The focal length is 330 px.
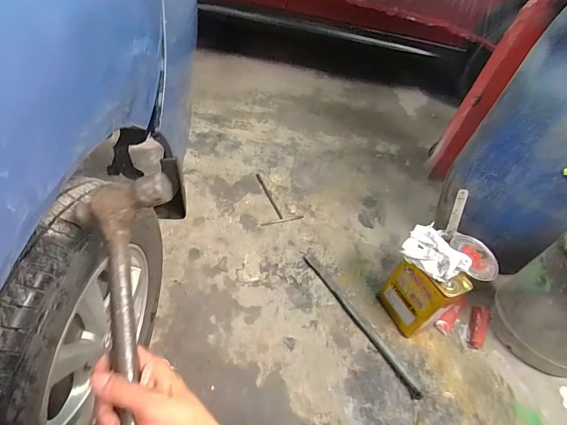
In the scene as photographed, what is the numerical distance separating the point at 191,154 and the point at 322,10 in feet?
4.08

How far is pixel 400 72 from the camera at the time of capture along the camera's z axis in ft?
7.79

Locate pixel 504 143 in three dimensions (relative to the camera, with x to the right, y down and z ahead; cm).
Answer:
(67.3, -21.0, 108.7)

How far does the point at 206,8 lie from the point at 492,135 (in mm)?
1949

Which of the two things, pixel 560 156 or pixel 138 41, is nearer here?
pixel 138 41

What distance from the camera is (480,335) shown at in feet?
3.93

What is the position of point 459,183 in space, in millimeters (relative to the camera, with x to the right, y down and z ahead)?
(642, -106, 1291)

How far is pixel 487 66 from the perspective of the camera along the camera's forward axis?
1.34m

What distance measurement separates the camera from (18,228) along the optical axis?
28.3cm

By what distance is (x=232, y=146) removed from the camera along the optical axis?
1.79 meters

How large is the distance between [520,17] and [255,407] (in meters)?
1.49

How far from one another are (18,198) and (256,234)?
1.09 metres

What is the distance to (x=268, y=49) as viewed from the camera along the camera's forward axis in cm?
251.8

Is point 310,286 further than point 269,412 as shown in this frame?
Yes

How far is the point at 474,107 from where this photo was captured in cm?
141.1

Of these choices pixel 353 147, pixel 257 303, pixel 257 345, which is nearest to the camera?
pixel 257 345

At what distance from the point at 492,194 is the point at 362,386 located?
0.76 metres

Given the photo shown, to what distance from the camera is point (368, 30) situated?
2.16m

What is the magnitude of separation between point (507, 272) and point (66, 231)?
135.3 centimetres

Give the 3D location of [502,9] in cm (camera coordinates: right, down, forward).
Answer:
(104.0, -97.7, 169.9)

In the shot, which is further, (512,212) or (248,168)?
(248,168)

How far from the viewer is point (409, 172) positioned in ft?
6.01

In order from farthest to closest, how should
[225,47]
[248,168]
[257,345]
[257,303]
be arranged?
[225,47] > [248,168] > [257,303] > [257,345]
